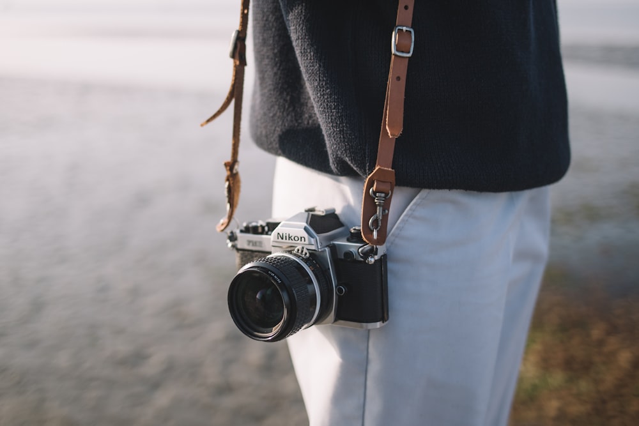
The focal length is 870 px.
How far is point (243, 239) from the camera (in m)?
0.833
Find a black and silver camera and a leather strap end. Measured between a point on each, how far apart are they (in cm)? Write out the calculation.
Black and silver camera: at (306, 276), depth ≈ 73.1 cm
Leather strap end: at (371, 207), depth ≈ 71.4 cm
Gap across the image ≈ 7.9 cm
Depth gap = 73.1 − 71.4 = 1.7 cm
Straight-line distance = √(gap across the image² + depth gap²) = √(7.9² + 1.7²) = 8.1 cm
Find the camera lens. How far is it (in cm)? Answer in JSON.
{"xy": [278, 296], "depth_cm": 74.4}
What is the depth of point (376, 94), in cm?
72.2
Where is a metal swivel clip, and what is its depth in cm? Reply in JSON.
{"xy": [379, 213], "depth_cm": 70.7}
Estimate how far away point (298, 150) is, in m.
0.769
